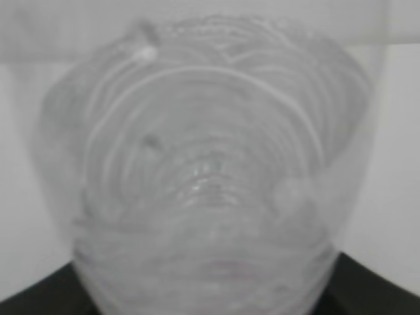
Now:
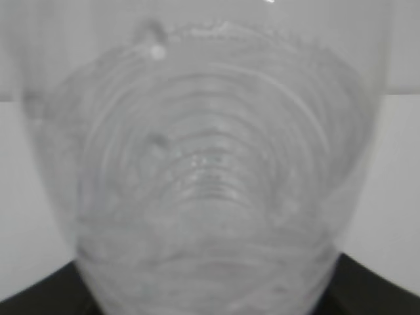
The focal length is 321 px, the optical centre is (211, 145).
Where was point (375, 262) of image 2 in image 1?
[405, 218]
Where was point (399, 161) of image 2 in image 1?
out of view
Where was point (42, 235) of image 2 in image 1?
[11, 200]
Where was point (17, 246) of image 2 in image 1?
out of view
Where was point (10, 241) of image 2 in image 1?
out of view
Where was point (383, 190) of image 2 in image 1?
[410, 139]
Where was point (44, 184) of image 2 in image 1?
[16, 145]
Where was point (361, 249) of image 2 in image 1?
[388, 204]
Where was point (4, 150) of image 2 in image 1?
out of view
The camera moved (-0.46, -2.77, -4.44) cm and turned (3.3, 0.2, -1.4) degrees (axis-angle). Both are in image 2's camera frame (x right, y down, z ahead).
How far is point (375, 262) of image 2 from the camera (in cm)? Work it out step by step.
Match in image 1: (405, 218)
Lens distortion: small
Without the rotation = (405, 218) rotated by (-3.3, -0.2, 1.4) degrees = (404, 242)
Parallax in x = 404 - 375 = 29 px
Pixels from centre = 404 - 211 = 193 px
Depth = (focal length × move right - pixels from centre × move ahead) / parallax = (321 × (-0.46) - 193 × (-4.44)) / 29 = (-147.66 - (-856.92)) / 29 = 709.26 / 29 = 24.5 cm
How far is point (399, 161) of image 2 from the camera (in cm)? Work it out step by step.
Match in image 1: out of view, so can't triangulate
Estimated depth ≈ 32.1 cm
